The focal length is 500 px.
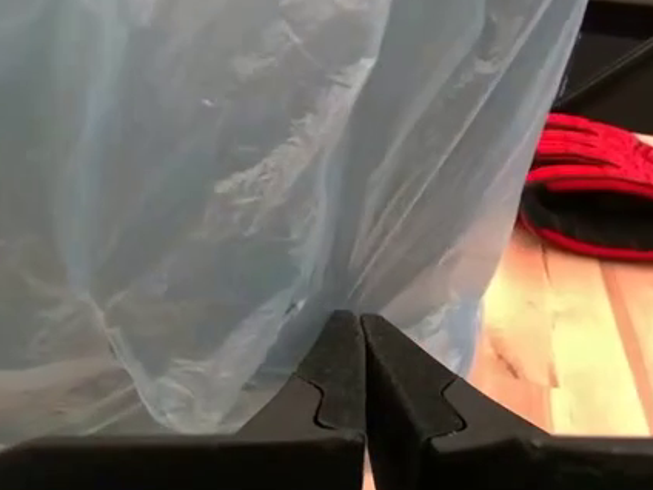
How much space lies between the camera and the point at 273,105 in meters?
0.10

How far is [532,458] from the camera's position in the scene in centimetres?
3.8

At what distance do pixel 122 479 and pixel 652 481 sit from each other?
3.8 cm

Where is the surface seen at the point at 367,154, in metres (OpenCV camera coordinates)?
(0.008, -0.018, 0.101)

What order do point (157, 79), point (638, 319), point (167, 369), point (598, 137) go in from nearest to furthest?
point (157, 79), point (167, 369), point (638, 319), point (598, 137)

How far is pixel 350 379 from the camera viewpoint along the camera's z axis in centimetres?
7.3

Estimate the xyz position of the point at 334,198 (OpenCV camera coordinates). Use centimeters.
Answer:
(0.2, -0.9, 10.2)

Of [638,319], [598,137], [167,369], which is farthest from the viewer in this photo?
[598,137]

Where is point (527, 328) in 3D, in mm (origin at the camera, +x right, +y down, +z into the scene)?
(136, 57, 337)

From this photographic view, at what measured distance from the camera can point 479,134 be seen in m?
0.10

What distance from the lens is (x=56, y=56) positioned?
0.09m

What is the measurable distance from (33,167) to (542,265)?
380 millimetres

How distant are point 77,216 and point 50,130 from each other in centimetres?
1.8

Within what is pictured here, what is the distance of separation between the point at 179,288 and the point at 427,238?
0.06 metres

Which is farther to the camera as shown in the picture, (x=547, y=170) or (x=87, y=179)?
(x=547, y=170)

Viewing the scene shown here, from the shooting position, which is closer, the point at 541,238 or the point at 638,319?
the point at 638,319

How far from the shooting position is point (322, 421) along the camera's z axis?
0.200 feet

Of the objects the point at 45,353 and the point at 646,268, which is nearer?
the point at 45,353

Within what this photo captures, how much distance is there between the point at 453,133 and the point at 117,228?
72 mm

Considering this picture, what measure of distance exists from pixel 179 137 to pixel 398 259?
5.2 centimetres

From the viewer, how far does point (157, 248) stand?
105 millimetres

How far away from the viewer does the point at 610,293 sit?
1.221 feet

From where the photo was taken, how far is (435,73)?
0.10m
